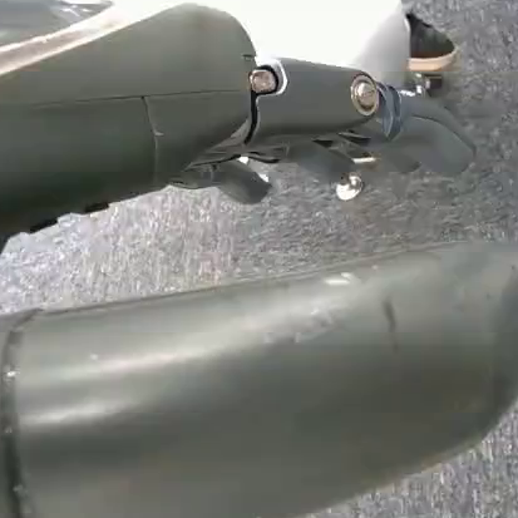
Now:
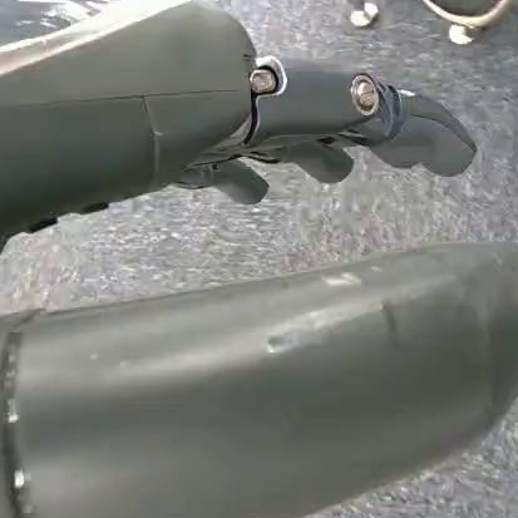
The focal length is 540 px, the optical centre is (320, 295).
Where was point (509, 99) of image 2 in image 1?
[402, 243]
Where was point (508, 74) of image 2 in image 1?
[395, 221]
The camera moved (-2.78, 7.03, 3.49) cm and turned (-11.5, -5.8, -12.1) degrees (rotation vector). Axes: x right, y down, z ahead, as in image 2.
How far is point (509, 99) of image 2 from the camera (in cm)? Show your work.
In image 1: (402, 243)
Lens distortion: small
With the camera's turn undone = (402, 243) rotated by (11.5, 5.8, 12.1) degrees = (485, 154)
Disparity in y = 154 - 99 = 55 px
Pixels from centre = 154 - 295 = -141 px
Depth = (focal length * move down - pixels from centre * move ahead) / disparity = (540 * 7.03 - (-141) * 3.49) / 55 = (3796.2 - (-492.09)) / 55 = 4288.29 / 55 = 78.0 cm
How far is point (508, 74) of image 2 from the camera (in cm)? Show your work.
In image 1: (395, 221)
Lens distortion: small
With the camera's turn undone = (395, 221) rotated by (11.5, 5.8, 12.1) degrees = (483, 129)
Disparity in y = 129 - 74 = 55 px
Pixels from centre = 129 - 295 = -166 px
Depth = (focal length * move down - pixels from centre * move ahead) / disparity = (540 * 7.03 - (-166) * 3.49) / 55 = (3796.2 - (-579.34)) / 55 = 4375.54 / 55 = 79.6 cm
